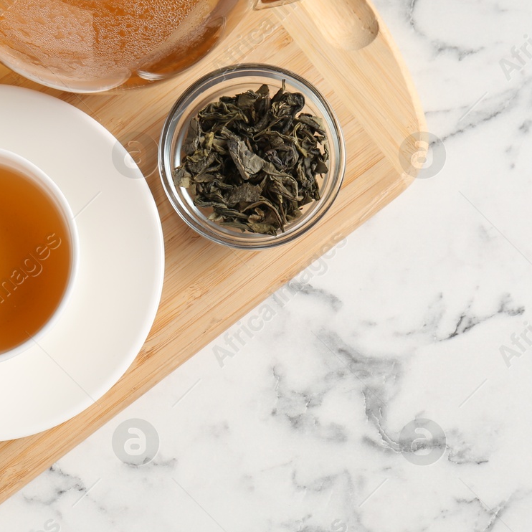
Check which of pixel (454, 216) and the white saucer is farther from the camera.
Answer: Pixel (454, 216), by depth.
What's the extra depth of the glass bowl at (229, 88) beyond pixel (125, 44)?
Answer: That's about 3.5 in.
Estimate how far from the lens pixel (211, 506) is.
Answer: 18.6 in or so.
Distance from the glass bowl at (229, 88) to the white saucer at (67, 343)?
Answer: Estimated: 5.3 in.
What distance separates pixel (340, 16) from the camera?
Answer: 16.8 in or so.
